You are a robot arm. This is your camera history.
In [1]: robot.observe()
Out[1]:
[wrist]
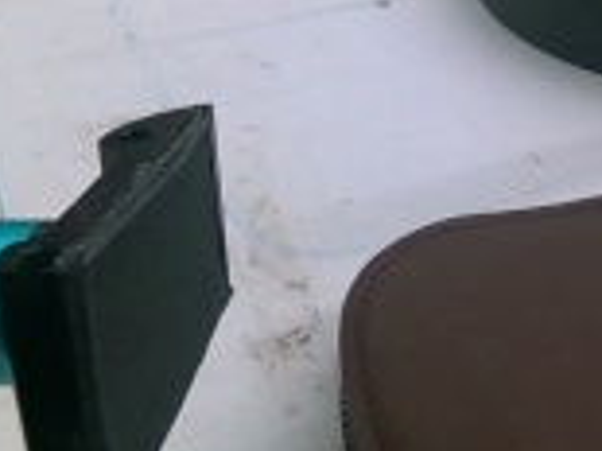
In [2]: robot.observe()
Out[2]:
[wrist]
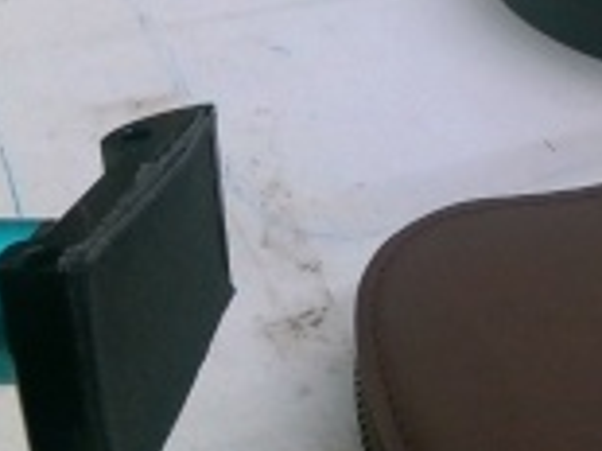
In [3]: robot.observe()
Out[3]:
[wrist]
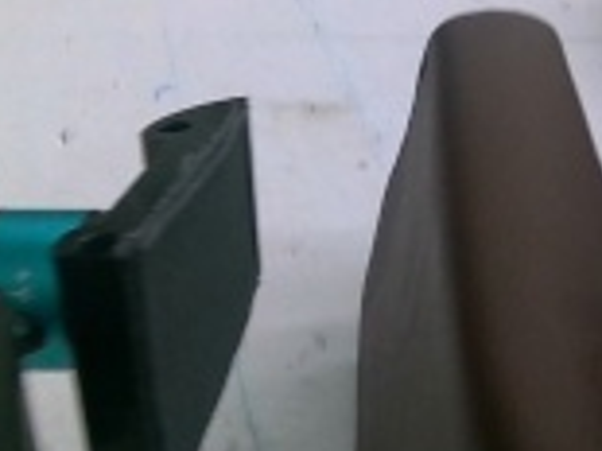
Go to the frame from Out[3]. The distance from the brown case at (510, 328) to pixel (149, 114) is eighteen centimetres.
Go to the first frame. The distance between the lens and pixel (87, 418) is eight centimetres.
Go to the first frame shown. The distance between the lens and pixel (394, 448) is fifteen centimetres.
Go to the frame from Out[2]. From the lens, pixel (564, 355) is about sixteen centimetres away.
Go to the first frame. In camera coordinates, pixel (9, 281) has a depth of eight centimetres.
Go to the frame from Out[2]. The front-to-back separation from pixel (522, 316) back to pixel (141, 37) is thirteen centimetres.
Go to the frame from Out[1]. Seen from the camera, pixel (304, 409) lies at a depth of nineteen centimetres.
